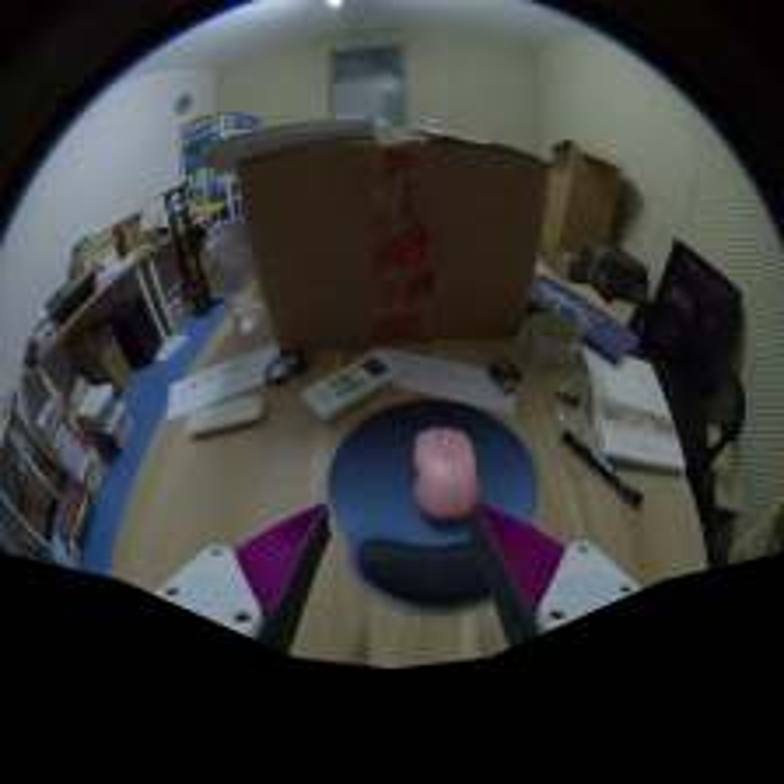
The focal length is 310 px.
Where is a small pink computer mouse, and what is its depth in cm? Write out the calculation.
Pixel: (442, 467)
Edge pixels: (418, 474), (477, 474)
Span in the image = 477 - 418 = 59 px
Actual span ≈ 5.7 cm
Depth = focal length × actual span / span in the image = 310 × 5.7 / 59 = 29.9 cm
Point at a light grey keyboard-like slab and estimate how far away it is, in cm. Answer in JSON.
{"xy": [355, 383], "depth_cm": 40.4}
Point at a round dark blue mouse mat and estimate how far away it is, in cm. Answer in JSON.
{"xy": [449, 526], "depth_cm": 27.4}
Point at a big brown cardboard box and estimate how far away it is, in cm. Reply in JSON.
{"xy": [386, 232], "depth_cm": 35.5}
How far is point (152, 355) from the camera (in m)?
1.702
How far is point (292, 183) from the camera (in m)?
0.290
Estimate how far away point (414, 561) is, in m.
0.235
